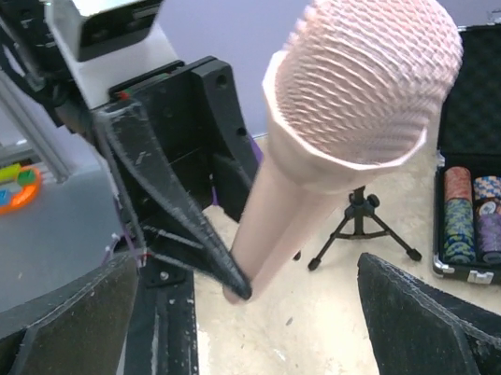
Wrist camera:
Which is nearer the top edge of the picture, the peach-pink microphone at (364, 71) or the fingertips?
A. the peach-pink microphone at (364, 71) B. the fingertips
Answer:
A
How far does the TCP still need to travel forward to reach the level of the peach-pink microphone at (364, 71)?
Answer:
12 mm
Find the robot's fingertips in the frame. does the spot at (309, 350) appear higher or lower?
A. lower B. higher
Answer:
A
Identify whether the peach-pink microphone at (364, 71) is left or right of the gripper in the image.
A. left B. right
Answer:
B
